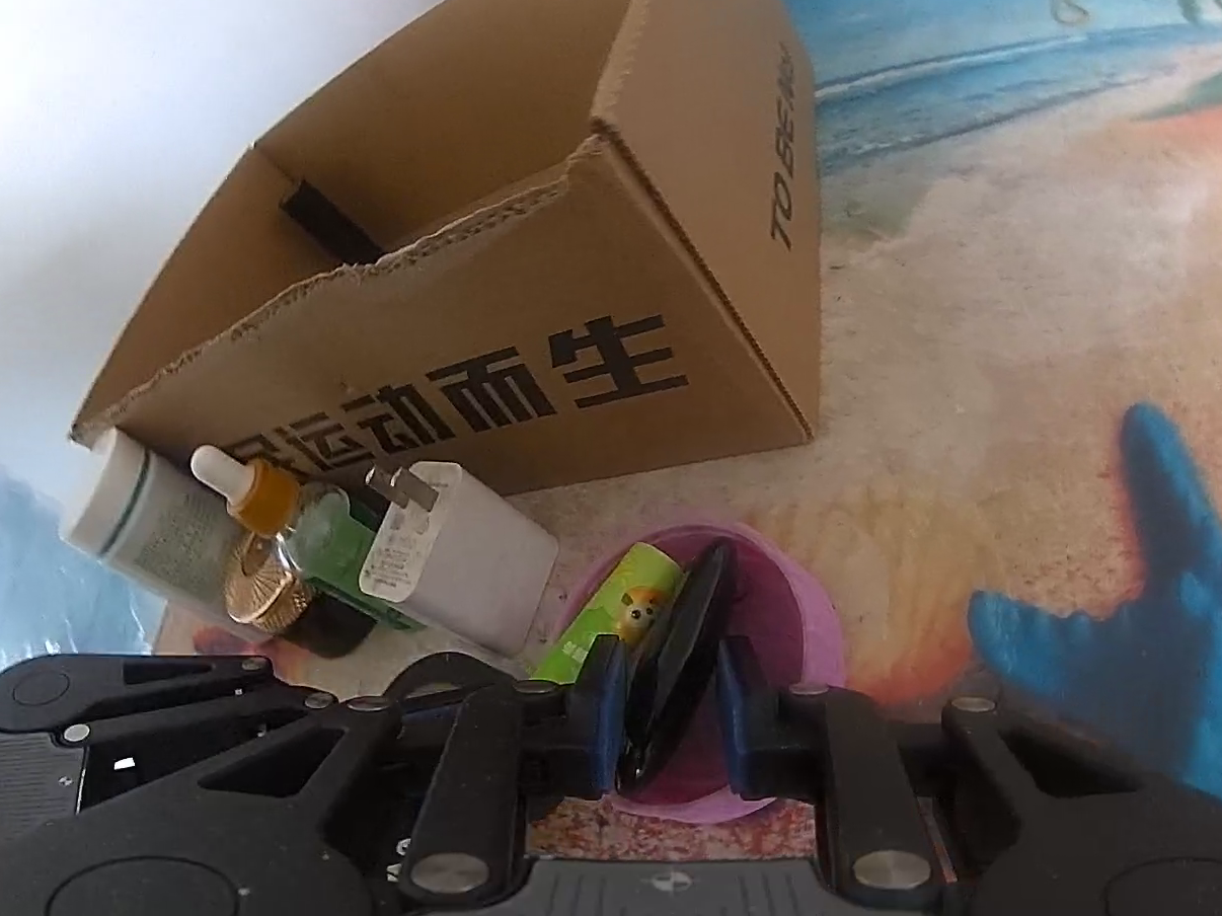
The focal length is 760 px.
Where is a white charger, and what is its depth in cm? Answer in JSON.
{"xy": [465, 574], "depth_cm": 20.2}
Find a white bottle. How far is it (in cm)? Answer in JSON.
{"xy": [146, 523], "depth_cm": 23.5}
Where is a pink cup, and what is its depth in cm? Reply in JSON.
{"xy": [783, 604], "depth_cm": 15.0}
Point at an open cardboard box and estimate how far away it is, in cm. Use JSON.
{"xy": [516, 270], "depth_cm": 15.3}
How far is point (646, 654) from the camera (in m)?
0.14
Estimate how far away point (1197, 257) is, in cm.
17.1
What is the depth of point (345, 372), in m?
0.20
